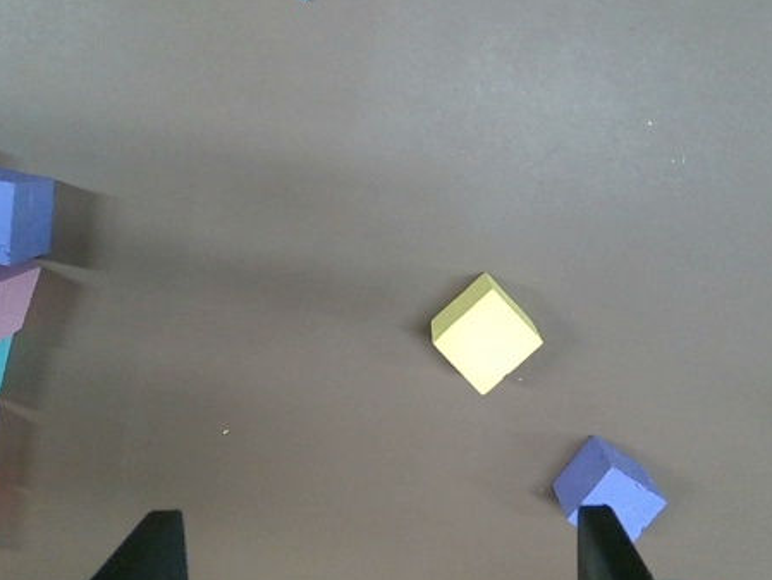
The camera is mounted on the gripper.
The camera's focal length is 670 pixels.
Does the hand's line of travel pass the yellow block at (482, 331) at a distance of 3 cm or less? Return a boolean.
False

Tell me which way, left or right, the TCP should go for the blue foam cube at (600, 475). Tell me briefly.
My answer: right.

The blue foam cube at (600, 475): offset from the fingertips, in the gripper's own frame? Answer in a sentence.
The gripper should go 15.5 cm right, 14.6 cm down and 35.5 cm forward.

